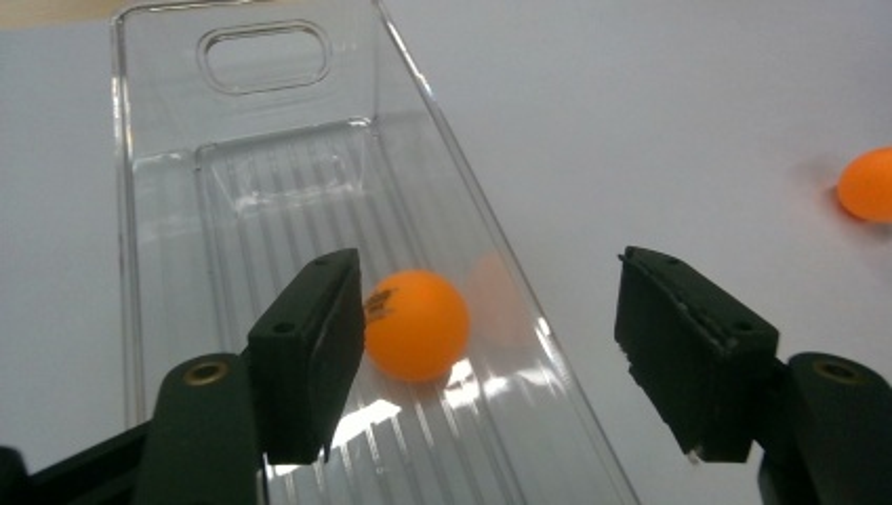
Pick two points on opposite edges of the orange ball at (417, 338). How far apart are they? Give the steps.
Real span ≈ 4.2 cm
Endpoints: (417, 270), (417, 384)
Span in pixels = 384 − 270 = 114 px
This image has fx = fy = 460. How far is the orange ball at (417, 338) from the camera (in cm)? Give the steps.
Depth = focal length × real span ÷ span in pixels = 460 × 4.2 ÷ 114 = 16.9 cm
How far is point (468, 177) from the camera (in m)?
0.241
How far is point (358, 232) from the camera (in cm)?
21.6
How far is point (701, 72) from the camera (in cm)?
31.1
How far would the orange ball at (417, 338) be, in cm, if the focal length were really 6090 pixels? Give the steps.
Depth = focal length × real span ÷ span in pixels = 6090 × 4.2 ÷ 114 = 224.4 cm
